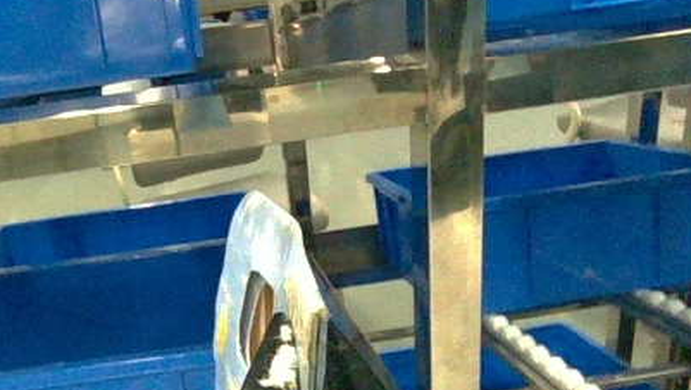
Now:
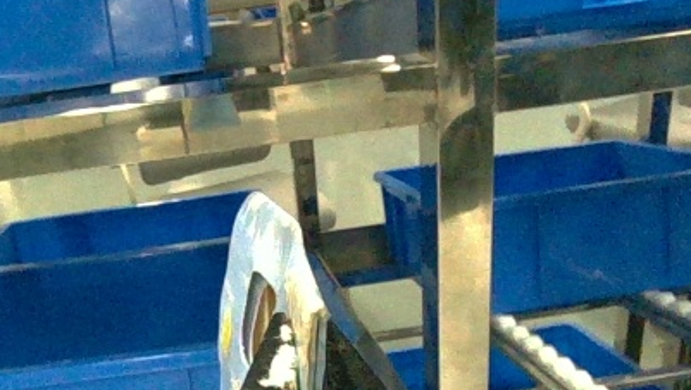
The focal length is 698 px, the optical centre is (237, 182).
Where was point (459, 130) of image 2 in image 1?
[449, 131]
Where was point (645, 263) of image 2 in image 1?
[636, 262]
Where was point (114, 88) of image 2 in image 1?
[105, 90]
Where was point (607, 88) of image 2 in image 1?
[596, 89]
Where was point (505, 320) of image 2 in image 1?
[497, 319]
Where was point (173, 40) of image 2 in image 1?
[164, 42]
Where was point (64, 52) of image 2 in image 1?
[55, 54]
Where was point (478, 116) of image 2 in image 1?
[468, 117]
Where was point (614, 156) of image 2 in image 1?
[604, 156]
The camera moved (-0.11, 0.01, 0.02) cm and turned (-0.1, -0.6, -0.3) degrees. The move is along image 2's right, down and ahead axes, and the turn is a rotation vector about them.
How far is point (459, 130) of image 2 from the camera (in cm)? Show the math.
In image 1: (449, 131)
Lens distortion: small
Without the rotation = (449, 131) rotated by (0.1, 0.6, 0.3) degrees = (457, 131)
Shift in x = 457 - 459 = -2 px, too small to triangulate
Depth by eye ~ 43.5 cm
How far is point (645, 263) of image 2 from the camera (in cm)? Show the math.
In image 1: (636, 262)
Lens distortion: small
Without the rotation = (636, 262) rotated by (0.1, 0.6, 0.3) degrees = (645, 263)
Shift in x = 645 - 645 = 0 px, too small to triangulate
Depth by eye ~ 97.4 cm
